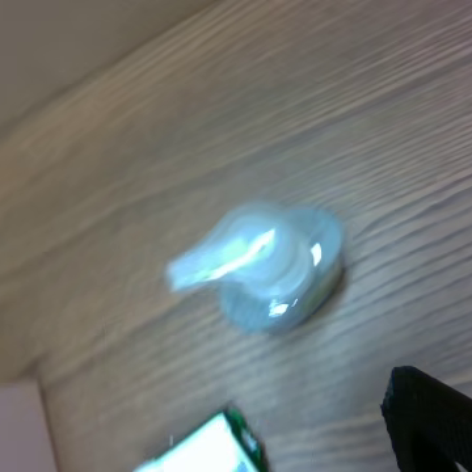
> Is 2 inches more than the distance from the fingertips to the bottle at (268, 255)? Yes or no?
No.
